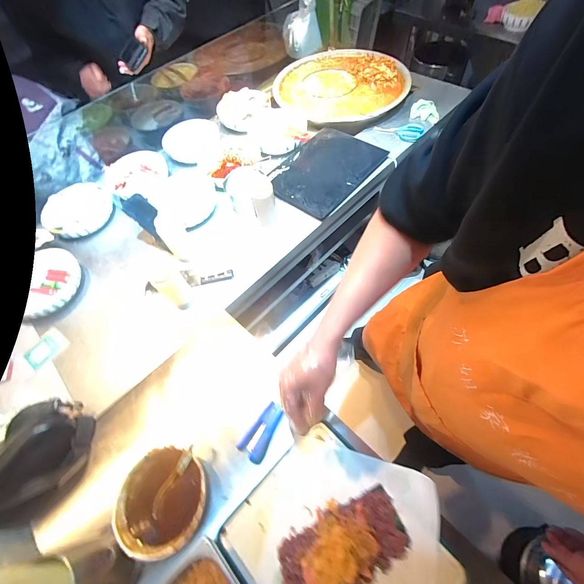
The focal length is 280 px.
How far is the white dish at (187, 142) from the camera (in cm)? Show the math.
Endpoints: (161, 140), (220, 140)
Actual span ≈ 24.1 cm
Span in the image = 220 − 161 = 59 px
Depth = focal length × actual span ÷ span in the image = 280 × 24.1 ÷ 59 = 114.4 cm
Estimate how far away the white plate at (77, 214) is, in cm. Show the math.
Endpoints: (41, 210), (113, 210)
Actual span ≈ 25.0 cm
Span in the image = 113 − 41 = 72 px
Depth = focal length × actual span ÷ span in the image = 280 × 25.0 ÷ 72 = 97.2 cm
